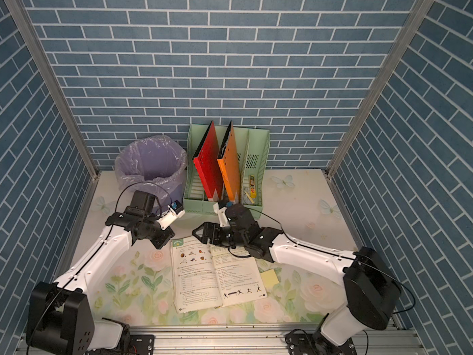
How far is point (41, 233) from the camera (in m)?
0.864
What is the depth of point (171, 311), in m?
0.822
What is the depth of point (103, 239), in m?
0.535
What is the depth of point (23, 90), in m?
0.778
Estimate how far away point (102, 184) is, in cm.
119.2
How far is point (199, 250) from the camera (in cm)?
91.9
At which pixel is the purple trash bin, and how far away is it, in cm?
(156, 164), 101.3 cm
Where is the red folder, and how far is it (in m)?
(207, 161), 0.873 m
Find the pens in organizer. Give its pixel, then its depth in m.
(252, 178), 1.190 m
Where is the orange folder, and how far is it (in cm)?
(228, 160), 89.0 cm
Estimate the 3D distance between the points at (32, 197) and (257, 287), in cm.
81.3
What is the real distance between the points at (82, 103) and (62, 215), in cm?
45.4
